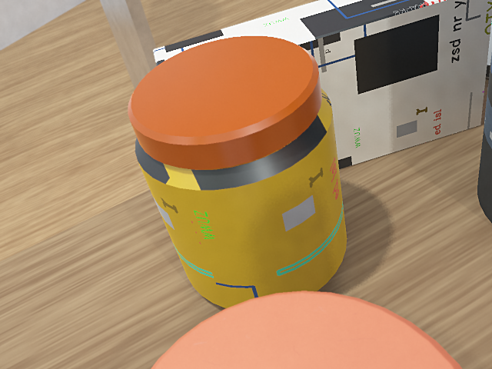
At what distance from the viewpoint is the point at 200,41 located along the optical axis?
274 millimetres

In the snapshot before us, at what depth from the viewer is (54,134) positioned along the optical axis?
5.920 ft

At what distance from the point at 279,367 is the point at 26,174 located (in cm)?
170.8

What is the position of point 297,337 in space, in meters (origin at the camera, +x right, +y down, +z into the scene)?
(0.010, 0.030, 0.104)

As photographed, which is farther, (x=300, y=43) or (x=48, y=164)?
(x=48, y=164)

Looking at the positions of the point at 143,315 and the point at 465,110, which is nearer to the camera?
the point at 143,315

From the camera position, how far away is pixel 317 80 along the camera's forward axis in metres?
0.20

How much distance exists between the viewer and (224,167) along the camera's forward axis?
18.8cm

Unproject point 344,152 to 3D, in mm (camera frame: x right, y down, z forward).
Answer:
(55, -18, 298)

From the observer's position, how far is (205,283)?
235 millimetres

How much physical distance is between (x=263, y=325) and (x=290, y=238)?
0.10m

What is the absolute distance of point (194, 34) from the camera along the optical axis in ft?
7.17

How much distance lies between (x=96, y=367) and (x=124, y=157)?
4.658 ft

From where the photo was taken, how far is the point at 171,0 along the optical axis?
99.32 inches

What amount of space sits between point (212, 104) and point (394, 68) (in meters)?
0.12

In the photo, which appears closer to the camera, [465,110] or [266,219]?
[266,219]

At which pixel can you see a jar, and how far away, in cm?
(243, 167), 18.8 cm

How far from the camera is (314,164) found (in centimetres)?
19.9
